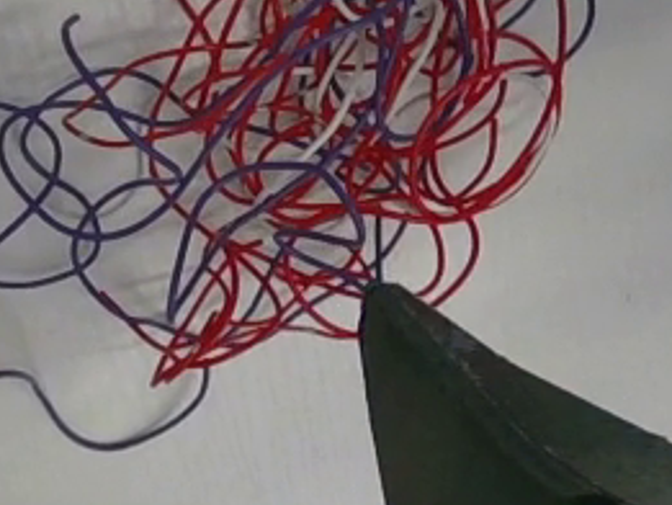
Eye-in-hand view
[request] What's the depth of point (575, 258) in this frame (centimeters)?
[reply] Somewhere near 32.6 centimeters.
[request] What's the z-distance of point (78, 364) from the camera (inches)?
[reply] Depth: 11.2 inches.
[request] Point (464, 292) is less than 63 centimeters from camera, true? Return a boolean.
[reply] true
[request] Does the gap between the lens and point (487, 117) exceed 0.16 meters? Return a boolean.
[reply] true
